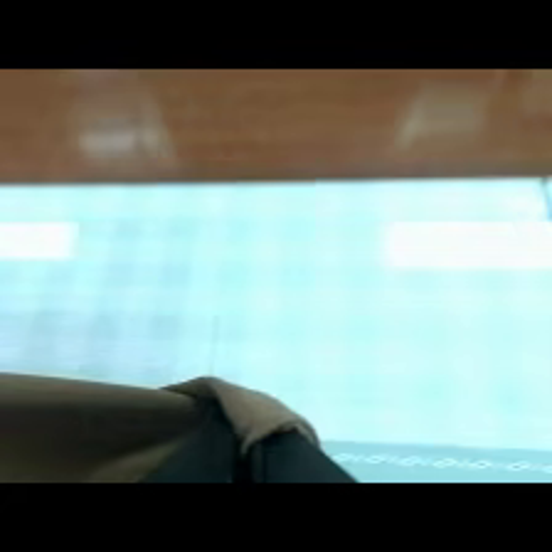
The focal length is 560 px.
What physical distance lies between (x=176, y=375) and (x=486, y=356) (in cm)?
36.0

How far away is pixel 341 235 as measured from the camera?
2.447 feet

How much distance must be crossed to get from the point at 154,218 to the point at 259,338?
0.244 meters

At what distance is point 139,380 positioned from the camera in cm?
67.6

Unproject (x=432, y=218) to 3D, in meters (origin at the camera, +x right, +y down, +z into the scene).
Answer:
(0.253, -0.116, 0.742)

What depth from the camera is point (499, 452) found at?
0.591m

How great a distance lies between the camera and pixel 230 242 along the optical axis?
756 mm

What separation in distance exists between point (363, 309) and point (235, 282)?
165 millimetres

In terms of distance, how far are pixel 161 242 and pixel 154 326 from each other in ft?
0.418

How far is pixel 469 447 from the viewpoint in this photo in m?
0.597

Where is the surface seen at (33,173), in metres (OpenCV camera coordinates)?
(-0.309, -0.199, 0.846)

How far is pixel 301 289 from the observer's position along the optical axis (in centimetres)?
71.3

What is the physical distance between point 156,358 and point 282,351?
6.01 inches

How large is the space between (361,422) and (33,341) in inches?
16.29

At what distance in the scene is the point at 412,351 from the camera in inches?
25.86

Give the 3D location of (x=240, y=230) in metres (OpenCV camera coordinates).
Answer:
(0.001, -0.104, 0.766)

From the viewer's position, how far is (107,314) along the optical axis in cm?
72.4

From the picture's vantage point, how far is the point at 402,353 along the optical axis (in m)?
0.656
